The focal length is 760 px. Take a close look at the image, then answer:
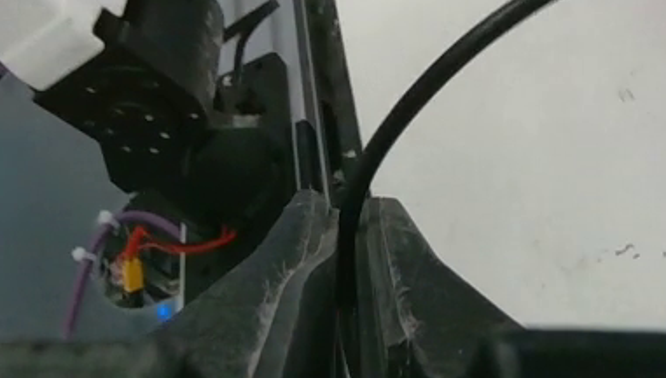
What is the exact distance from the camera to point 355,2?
0.502 meters

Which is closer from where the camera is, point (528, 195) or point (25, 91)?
point (528, 195)

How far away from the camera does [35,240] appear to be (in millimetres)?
528

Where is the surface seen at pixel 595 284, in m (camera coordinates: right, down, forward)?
(0.111, 0.040, 0.322)

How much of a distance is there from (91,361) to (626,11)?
1.321ft

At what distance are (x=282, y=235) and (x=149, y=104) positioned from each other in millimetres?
231

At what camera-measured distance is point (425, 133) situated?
0.412 m

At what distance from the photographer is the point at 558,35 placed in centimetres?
40.2

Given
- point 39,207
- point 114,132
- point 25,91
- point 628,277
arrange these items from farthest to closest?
point 25,91 > point 39,207 > point 114,132 > point 628,277

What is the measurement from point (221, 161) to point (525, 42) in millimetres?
177

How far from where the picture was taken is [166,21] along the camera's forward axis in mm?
336

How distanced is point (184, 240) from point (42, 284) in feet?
0.425

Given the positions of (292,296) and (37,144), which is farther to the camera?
(37,144)

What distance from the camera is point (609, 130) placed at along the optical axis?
357 mm

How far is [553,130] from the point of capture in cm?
37.2

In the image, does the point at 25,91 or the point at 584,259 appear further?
the point at 25,91

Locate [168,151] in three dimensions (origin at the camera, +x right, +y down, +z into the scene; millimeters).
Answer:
(-76, -18, 358)

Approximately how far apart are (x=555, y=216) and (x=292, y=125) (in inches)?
6.93

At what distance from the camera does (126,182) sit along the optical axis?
0.379 metres

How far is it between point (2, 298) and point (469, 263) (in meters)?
0.320

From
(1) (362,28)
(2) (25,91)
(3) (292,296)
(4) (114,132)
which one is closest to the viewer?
(3) (292,296)

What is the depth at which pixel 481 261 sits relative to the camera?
35.4 cm

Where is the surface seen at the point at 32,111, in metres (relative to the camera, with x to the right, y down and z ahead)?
(-0.245, -0.064, 0.626)
